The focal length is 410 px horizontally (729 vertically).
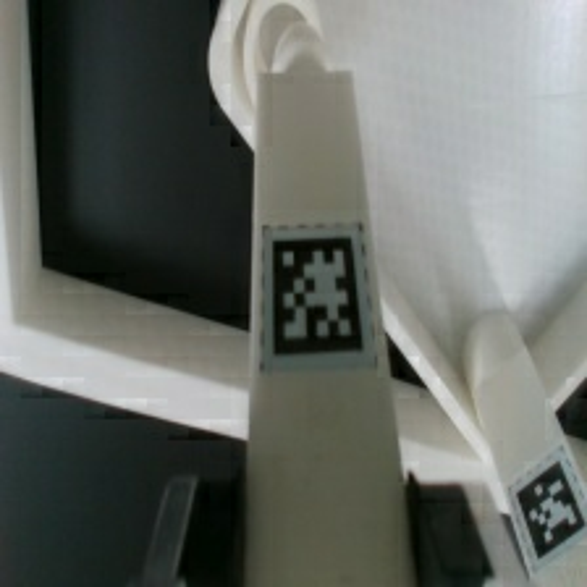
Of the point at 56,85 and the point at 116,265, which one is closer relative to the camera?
the point at 56,85

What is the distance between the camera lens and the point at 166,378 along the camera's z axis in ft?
0.71

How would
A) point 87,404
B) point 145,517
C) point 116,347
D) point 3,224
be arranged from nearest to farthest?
point 3,224
point 116,347
point 87,404
point 145,517

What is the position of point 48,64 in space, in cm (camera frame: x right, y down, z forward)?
(-11.6, -5.9, 19.2)

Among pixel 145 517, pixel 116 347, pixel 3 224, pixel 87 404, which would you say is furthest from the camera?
pixel 145 517

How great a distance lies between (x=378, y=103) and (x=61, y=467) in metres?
0.24

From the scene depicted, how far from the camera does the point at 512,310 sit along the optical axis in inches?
9.61

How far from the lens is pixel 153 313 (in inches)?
9.08

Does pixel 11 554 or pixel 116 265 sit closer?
pixel 116 265

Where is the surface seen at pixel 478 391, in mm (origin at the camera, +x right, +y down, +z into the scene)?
(101, 32, 232)

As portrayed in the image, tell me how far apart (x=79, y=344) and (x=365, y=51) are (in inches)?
6.37

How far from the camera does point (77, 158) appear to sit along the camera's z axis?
20.7 cm

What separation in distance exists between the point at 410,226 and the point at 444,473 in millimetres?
84

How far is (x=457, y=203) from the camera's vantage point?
0.22 m

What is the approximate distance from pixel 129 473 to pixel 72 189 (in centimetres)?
11.7

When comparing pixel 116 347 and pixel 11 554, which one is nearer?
pixel 116 347

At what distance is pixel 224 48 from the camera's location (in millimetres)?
164

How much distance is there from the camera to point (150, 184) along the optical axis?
213 mm

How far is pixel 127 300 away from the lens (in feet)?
0.76

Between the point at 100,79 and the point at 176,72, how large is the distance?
36mm

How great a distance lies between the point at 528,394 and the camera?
0.699 ft

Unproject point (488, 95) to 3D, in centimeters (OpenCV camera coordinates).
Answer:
(9.3, -5.3, 20.3)

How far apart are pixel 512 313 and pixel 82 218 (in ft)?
0.79
